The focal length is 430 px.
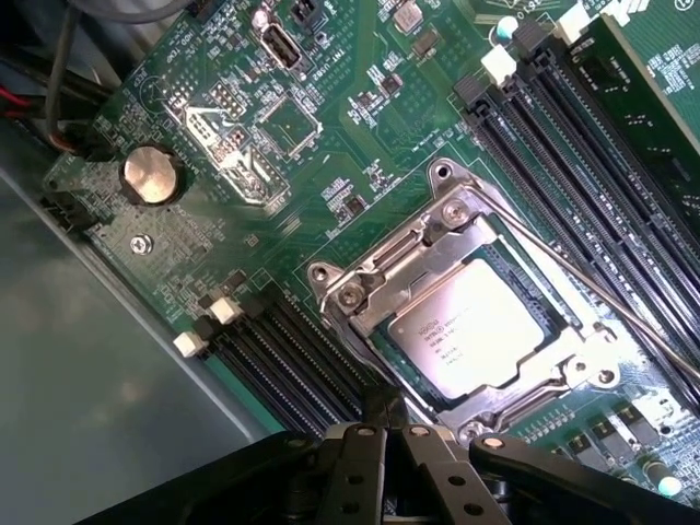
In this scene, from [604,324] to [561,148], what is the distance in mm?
63

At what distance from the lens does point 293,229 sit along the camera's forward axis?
15.7cm

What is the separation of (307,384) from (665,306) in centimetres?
13.0

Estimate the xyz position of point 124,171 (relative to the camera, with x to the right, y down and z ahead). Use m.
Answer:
(-0.081, -0.035, 0.154)

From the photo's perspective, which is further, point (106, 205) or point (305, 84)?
point (106, 205)

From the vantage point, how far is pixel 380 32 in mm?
137

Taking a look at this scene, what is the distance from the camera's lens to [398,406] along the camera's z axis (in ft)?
0.424

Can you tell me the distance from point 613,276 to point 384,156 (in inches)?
3.43

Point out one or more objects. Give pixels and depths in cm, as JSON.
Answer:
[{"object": "cpu", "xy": [482, 326], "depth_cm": 14.9}]

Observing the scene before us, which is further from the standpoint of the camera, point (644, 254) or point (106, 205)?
point (106, 205)

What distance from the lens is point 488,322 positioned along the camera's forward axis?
0.149m

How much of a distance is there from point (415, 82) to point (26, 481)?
0.773ft

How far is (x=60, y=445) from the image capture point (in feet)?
0.607

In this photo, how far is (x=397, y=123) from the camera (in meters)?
0.143

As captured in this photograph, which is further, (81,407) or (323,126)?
(81,407)

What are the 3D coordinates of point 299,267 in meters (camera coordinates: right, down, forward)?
(-0.019, 0.000, 0.161)

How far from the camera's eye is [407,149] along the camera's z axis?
0.475ft

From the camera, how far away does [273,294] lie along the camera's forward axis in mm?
158
